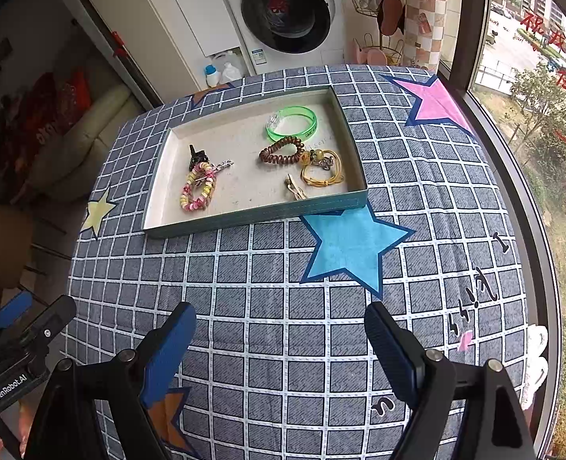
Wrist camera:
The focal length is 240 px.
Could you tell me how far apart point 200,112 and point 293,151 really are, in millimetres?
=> Somewhere around 244 millimetres.
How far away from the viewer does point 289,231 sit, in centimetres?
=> 28.1 centimetres, roughly.
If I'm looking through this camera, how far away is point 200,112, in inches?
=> Maybe 16.9 inches.
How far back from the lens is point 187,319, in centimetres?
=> Roughly 10.3 centimetres from the viewpoint.
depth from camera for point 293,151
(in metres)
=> Around 0.325 metres.
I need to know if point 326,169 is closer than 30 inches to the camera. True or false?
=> true
